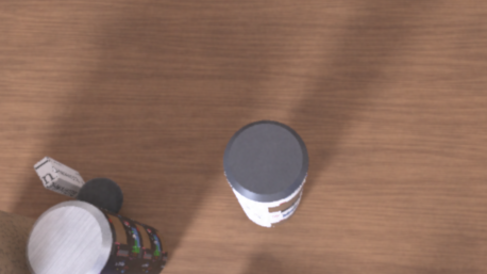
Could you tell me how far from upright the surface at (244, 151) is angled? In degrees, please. Around 90°.
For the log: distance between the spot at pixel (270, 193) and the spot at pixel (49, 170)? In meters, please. Around 0.206 m.
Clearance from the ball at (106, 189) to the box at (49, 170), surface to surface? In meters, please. Around 0.004 m.
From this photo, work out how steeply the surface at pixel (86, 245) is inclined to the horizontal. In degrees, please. Around 0°.
